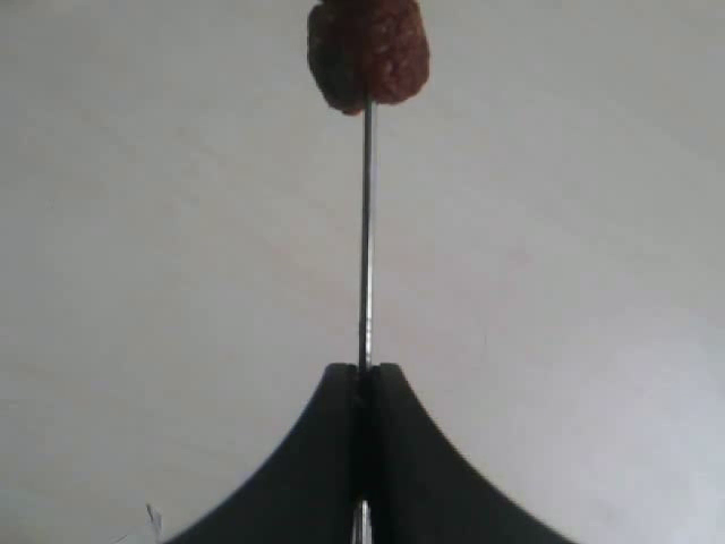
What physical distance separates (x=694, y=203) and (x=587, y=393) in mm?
134

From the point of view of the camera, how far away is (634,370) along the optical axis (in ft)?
1.071

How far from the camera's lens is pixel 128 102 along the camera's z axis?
0.265 meters

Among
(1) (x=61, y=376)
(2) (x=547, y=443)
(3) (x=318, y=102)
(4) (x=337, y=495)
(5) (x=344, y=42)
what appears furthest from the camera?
(2) (x=547, y=443)

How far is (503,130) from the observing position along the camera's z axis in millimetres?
312

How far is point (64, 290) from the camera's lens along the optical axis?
0.255 metres

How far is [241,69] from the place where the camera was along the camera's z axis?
27.8 centimetres

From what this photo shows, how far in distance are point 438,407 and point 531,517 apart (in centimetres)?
23.6

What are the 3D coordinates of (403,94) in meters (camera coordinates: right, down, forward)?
(0.008, -0.030, 0.109)

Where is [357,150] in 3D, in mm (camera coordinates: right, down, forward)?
(-2, -52, 291)

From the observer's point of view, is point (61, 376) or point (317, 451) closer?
point (317, 451)

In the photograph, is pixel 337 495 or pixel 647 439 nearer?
pixel 337 495

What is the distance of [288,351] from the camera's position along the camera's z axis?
27.8cm

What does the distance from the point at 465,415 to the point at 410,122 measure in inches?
6.26

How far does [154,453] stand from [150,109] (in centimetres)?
16.2

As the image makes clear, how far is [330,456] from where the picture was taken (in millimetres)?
81

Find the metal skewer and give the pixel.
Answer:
[365, 227]

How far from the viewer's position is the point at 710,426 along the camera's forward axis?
33.8 cm
